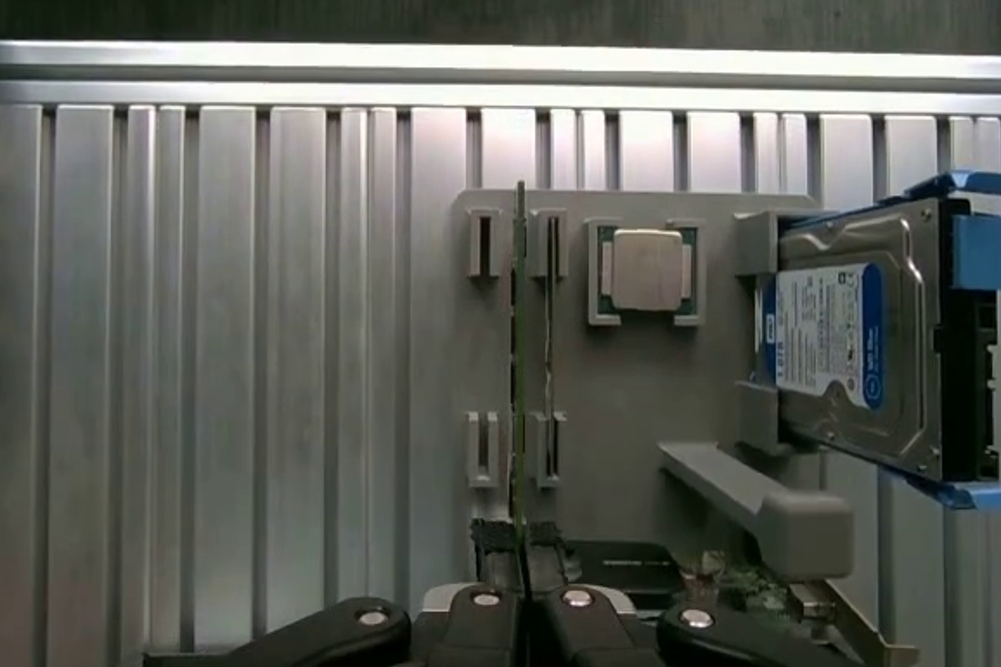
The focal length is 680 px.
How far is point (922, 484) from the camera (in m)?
0.250
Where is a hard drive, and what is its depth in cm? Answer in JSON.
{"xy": [875, 338], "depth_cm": 27.2}
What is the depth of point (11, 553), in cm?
37.0
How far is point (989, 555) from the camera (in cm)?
39.6
